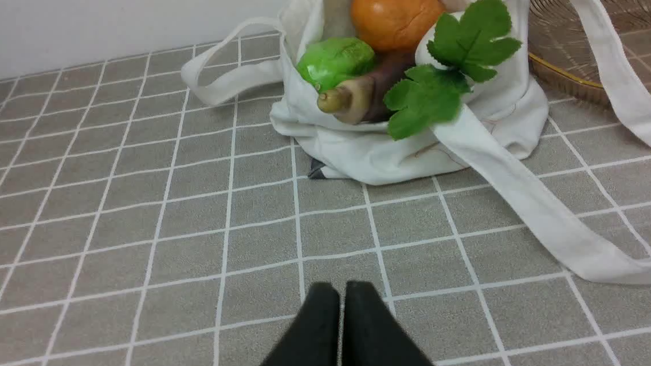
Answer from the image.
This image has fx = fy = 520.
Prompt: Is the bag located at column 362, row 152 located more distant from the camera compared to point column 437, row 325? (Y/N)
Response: Y

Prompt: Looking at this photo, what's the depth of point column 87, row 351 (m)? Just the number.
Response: 0.278

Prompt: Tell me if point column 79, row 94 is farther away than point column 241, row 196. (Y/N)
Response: Y

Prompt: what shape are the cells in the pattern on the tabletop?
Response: They're roughly rectangular, marked out by a grid of pale lines.

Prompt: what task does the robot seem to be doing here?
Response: It's probably packing or unpacking fake produce from the cloth bag, though the gripper isn't holding anything visible yet.

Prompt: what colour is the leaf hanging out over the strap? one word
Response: Green

